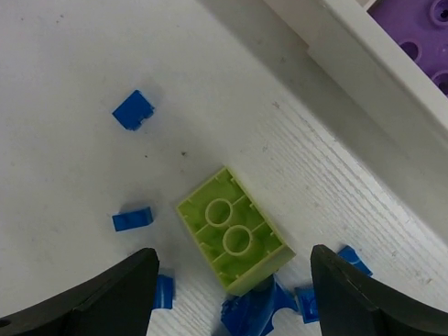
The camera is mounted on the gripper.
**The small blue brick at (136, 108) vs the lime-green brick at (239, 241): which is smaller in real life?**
The small blue brick.

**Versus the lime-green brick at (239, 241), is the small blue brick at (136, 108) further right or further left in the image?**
Left.

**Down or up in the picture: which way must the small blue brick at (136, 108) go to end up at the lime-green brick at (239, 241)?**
Down.

